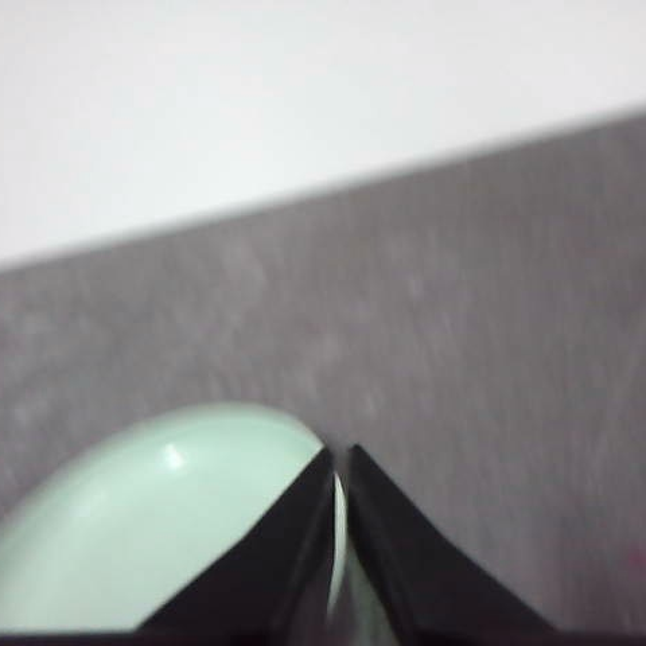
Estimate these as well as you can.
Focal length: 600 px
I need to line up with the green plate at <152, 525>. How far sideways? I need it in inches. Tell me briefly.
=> About 4.0 inches to the left, I think.
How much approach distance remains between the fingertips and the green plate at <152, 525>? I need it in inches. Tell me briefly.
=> About 6.5 inches.
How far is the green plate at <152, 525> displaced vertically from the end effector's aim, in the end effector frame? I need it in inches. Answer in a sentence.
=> I'd say 6.0 inches down.
